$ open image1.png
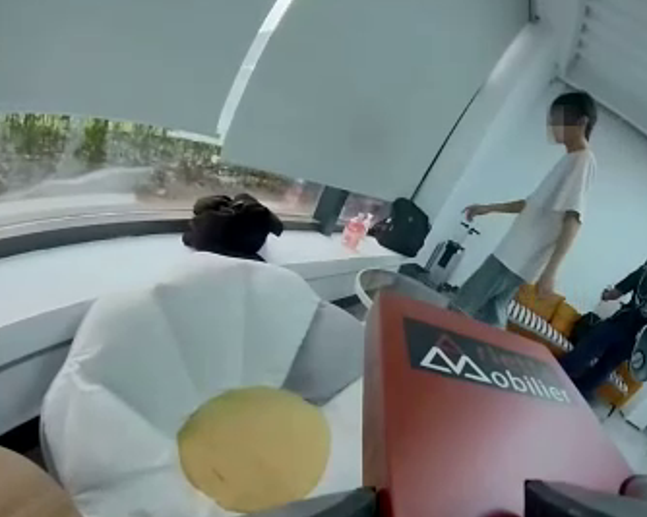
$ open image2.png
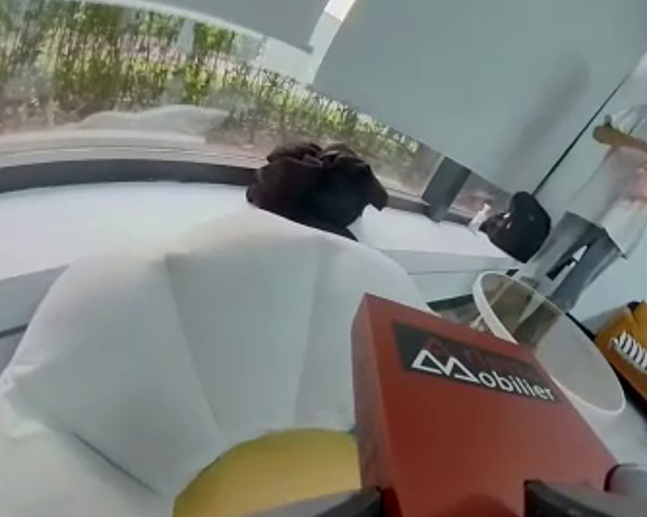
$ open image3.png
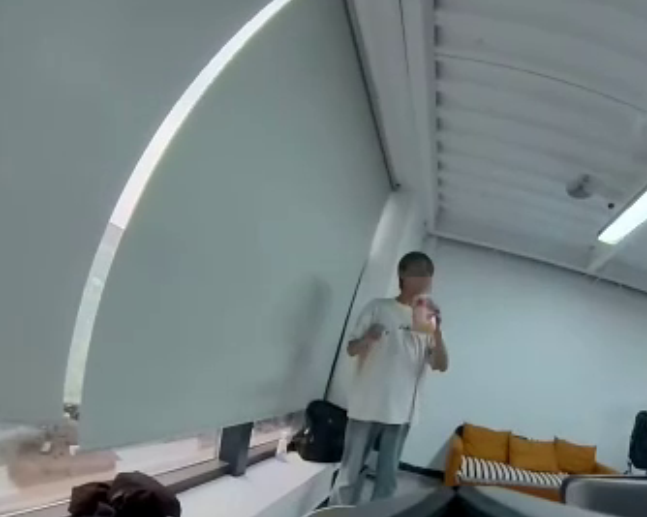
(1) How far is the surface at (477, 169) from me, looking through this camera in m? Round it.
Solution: 2.4 meters
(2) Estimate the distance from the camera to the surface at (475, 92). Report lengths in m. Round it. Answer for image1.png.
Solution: 2.0 meters
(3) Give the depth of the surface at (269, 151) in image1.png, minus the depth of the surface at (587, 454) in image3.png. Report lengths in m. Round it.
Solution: -0.4 meters
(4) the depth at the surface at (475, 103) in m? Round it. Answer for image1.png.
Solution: 2.1 meters
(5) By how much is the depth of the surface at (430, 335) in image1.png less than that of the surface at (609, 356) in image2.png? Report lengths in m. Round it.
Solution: 1.3 meters
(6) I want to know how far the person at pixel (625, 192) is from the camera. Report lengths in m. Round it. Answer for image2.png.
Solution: 0.8 meters
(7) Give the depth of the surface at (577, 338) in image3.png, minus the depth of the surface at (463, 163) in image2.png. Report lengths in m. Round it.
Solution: 1.1 meters
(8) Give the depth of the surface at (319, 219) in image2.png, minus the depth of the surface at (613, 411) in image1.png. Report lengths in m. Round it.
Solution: -0.9 meters
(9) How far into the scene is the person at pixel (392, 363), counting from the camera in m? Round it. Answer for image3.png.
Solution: 1.3 meters
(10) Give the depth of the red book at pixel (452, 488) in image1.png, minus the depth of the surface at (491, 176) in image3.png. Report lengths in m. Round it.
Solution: -2.3 meters
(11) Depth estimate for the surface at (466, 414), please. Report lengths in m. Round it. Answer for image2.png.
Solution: 0.1 meters
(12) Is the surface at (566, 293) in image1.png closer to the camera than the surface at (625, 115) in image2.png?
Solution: no
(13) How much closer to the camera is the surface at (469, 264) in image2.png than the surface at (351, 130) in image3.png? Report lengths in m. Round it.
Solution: 0.5 meters
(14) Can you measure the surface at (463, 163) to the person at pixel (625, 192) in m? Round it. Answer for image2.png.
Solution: 0.7 meters
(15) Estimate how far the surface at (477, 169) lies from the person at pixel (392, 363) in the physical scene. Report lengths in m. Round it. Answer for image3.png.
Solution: 1.9 meters
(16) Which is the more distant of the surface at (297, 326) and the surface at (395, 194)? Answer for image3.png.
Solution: the surface at (395, 194)
